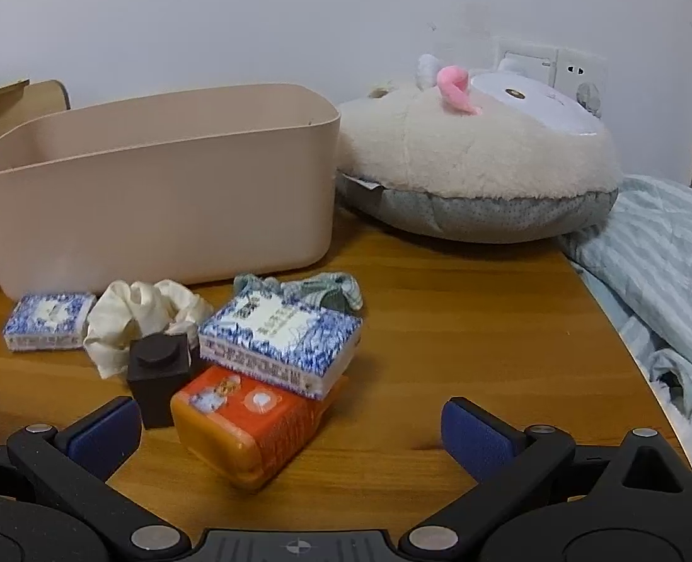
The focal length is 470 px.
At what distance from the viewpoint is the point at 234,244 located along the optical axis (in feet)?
1.060

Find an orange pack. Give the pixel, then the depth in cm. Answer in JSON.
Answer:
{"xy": [253, 418], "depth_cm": 19.3}

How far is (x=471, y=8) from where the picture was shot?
51.6cm

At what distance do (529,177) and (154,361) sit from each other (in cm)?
27.6

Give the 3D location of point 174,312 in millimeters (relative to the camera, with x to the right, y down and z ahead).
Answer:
(-102, 19, 267)

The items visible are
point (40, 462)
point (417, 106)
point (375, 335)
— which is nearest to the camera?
point (40, 462)

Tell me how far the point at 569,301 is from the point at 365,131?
0.214 meters

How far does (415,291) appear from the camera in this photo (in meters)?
0.346

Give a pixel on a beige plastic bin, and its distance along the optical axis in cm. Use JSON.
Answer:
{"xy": [161, 191], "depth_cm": 28.2}

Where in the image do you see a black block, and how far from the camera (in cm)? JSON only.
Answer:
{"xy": [161, 371], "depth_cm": 21.3}

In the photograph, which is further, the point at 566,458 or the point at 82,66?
the point at 82,66

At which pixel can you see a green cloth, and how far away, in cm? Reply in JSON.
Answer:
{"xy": [319, 289], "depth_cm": 27.6}

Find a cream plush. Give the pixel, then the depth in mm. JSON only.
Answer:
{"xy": [476, 166], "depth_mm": 323}

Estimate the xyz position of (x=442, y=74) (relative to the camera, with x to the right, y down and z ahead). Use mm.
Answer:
(74, -153, 322)

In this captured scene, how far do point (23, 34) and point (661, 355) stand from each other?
2.842ft

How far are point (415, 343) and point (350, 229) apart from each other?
16.1 centimetres

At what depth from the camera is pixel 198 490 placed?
0.199 m

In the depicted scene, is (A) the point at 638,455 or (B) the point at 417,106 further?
(B) the point at 417,106

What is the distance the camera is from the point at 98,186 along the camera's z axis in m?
0.265

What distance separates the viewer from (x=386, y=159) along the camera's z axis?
1.185 ft

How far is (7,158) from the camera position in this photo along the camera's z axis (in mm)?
341

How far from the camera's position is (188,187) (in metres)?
0.286

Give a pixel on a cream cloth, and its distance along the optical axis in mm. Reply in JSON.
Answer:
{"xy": [139, 314], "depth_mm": 238}
